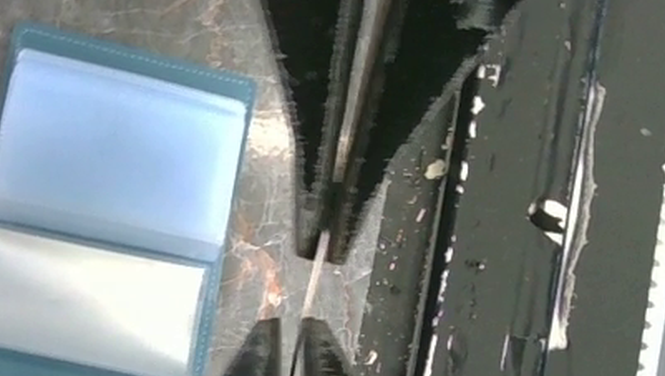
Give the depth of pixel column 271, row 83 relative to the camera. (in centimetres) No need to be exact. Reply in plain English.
Maybe 33 cm.
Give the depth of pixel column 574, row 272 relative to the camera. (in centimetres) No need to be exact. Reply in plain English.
Maybe 36 cm.
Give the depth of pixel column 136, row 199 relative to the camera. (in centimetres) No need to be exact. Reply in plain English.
Maybe 30 cm.
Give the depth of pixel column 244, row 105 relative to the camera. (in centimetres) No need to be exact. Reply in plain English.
Maybe 32 cm.
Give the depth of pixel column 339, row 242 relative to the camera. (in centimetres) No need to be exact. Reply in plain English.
Maybe 15 cm.
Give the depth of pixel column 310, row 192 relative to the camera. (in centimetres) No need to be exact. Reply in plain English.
Maybe 14 cm.
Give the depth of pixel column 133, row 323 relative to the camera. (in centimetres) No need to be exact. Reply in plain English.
Maybe 28 cm.
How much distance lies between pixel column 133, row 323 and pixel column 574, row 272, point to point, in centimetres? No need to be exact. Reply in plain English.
About 22 cm, straight-line.
